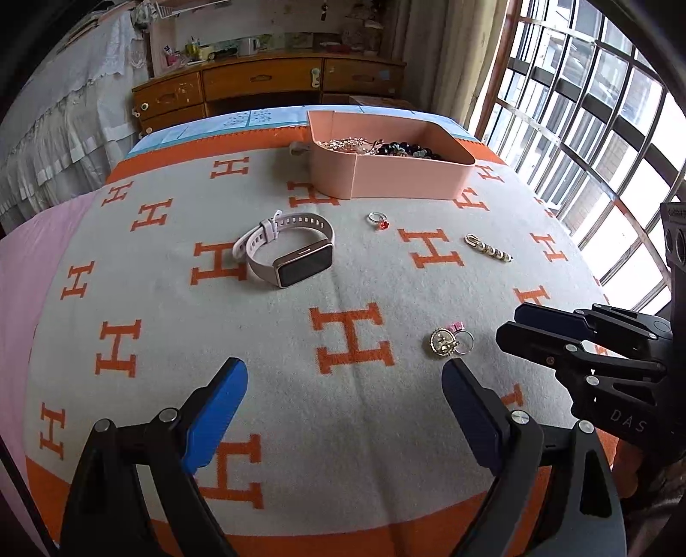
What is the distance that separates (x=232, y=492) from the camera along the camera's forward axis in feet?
0.337

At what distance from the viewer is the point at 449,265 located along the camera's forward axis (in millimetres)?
204

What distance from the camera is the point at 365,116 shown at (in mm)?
281

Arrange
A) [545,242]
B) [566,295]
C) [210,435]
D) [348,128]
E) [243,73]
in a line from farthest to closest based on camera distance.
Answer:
[243,73] > [348,128] > [545,242] > [566,295] > [210,435]

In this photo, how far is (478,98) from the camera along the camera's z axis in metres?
0.535

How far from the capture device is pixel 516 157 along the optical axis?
68.1 centimetres

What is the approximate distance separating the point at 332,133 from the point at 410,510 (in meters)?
0.379

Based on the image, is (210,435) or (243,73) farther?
(243,73)

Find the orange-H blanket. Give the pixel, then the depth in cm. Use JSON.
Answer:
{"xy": [266, 326], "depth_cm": 16.2}

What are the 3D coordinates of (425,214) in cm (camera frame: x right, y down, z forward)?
(8.1, -7.4, 23.9)

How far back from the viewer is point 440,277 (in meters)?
0.196

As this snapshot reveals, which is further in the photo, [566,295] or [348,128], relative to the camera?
[348,128]

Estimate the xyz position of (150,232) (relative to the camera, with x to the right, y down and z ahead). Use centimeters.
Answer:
(-18.4, -5.5, 20.2)

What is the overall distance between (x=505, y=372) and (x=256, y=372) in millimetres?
166

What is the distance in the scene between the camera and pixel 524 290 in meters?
0.197

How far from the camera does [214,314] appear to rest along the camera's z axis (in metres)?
0.163

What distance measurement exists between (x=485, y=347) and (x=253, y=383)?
156 millimetres

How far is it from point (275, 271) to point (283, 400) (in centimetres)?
7.9
